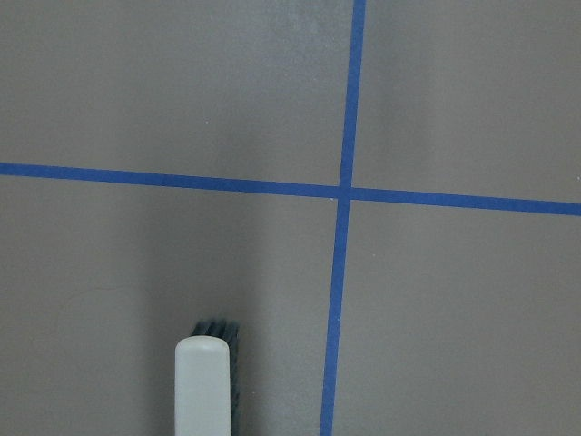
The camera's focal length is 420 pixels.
<question>Guess how far pixel (385,64) is from the lens. (in mm) A rough figure will do.</question>
<answer>341 millimeters</answer>
<question>How far does the camera sit from pixel (175,102)? (in mm) A rough figure will do.</question>
<answer>345 millimeters</answer>
<question>Find the real distance, not the image one, between pixel (231,272) and pixel (414,49). (in mm) A rough figure will do.</question>
<answer>234 millimeters</answer>
